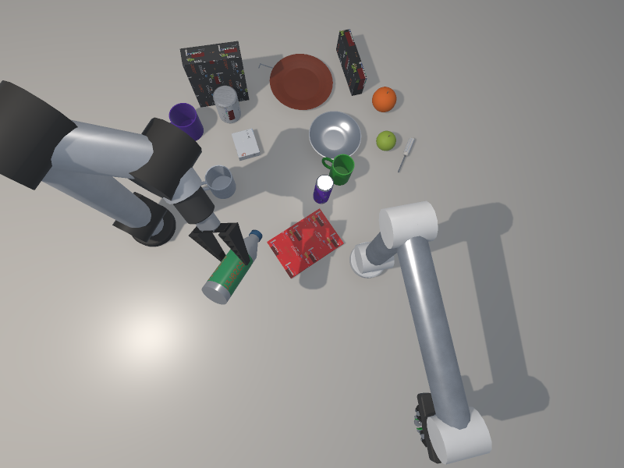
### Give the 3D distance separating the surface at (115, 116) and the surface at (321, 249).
81.4 centimeters.

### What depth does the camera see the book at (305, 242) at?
113.3 centimeters.

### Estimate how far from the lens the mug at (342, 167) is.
120.3 centimeters.

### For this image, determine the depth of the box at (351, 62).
119.0 centimeters.

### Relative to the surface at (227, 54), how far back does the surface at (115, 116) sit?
16.9 centimeters.

